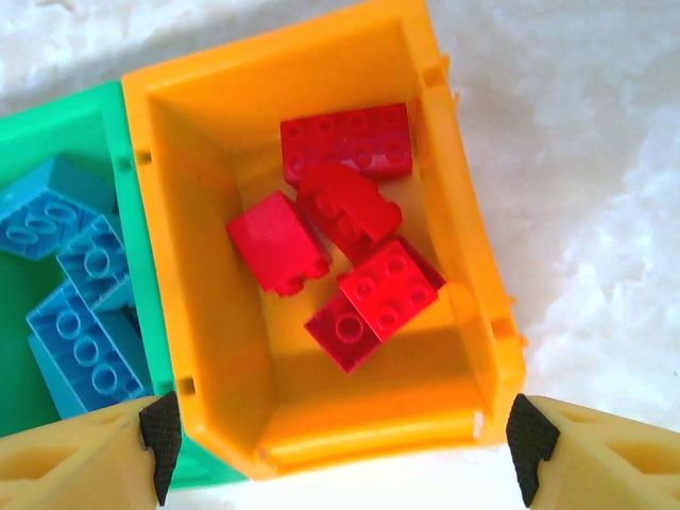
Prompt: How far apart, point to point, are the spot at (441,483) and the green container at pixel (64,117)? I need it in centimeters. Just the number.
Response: 24.2

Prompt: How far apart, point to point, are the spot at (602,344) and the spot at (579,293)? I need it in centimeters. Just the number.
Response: 2.7

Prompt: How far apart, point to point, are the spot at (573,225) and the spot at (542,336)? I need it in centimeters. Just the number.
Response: 5.7

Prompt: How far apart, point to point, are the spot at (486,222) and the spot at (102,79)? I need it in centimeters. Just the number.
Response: 24.3

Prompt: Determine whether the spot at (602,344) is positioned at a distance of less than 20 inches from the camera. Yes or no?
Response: Yes.

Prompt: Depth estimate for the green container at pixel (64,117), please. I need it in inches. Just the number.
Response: 6.6

